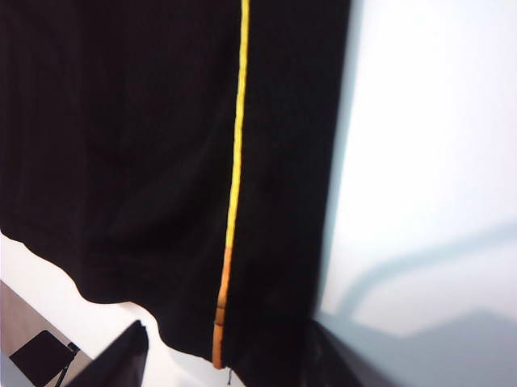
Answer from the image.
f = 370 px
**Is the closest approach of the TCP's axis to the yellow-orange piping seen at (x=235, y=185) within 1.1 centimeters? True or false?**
false

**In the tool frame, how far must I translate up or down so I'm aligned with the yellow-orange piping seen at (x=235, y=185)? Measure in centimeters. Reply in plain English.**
The up/down move of the end effector in its own frame that lines it up with the yellow-orange piping seen at (x=235, y=185) is 2.8 centimeters up.

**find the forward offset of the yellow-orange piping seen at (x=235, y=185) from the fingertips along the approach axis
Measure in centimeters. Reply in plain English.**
The forward offset of the yellow-orange piping seen at (x=235, y=185) from the gripper's fingertips along the approach axis is 2.9 centimeters.

